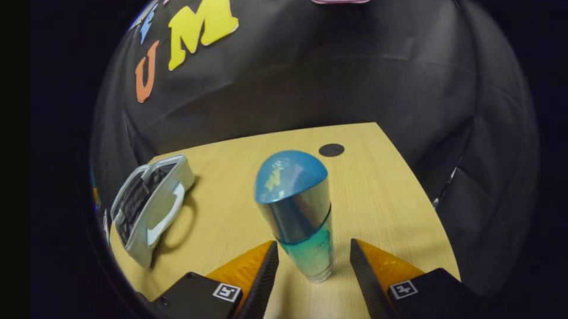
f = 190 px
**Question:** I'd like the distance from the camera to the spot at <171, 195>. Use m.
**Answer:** 0.364m.

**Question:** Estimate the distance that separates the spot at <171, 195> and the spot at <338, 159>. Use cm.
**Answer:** 38.2cm.

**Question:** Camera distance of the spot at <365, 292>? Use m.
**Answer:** 0.088m.

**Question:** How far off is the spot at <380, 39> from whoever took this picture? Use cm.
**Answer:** 40.7cm.

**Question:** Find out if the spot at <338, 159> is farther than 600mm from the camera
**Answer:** No.

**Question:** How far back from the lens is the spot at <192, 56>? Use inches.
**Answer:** 21.8in.

